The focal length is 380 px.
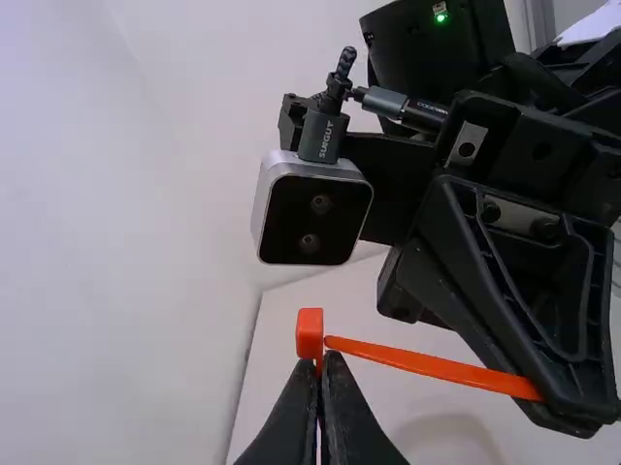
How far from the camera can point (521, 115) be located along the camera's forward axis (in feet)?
0.441

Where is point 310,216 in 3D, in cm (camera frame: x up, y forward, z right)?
(0.8, 14.8, -0.3)

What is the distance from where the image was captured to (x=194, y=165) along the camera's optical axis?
894 mm

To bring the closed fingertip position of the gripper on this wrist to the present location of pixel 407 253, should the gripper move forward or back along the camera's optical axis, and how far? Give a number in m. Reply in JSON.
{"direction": "forward", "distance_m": 0.055}

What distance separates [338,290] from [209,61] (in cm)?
58.5

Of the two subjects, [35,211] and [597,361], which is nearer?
[597,361]

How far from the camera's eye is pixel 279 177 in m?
0.136

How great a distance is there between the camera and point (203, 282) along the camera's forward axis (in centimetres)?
77.0

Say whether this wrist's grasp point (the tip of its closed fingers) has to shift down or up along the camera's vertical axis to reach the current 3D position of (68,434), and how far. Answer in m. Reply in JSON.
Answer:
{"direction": "down", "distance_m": 0.171}

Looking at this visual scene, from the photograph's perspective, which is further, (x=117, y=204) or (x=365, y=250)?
(x=365, y=250)

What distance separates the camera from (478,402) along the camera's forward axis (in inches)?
20.62

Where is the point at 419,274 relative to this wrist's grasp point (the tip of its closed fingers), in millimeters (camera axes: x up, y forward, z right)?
(20, 46, 37)

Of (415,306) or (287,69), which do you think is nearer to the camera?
(415,306)

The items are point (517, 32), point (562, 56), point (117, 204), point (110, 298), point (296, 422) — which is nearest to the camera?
point (296, 422)

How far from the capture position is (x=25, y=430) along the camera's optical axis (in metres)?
0.352

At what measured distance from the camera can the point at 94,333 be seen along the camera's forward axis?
1.529 ft

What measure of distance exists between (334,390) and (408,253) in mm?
86

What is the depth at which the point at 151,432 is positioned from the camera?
49.6cm

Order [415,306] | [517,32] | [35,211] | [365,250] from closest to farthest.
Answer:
1. [415,306]
2. [35,211]
3. [517,32]
4. [365,250]

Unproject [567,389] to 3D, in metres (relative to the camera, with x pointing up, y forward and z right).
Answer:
(-0.036, 0.088, 0.058)

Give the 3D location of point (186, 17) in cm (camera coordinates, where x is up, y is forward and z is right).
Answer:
(44.4, 76.2, -26.9)

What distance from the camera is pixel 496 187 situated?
0.478ft

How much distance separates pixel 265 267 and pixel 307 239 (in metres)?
0.870

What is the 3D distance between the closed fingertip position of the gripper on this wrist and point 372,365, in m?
0.601

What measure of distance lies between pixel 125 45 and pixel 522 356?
36.96 inches

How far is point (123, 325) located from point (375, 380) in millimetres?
395

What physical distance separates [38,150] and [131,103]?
0.301 meters
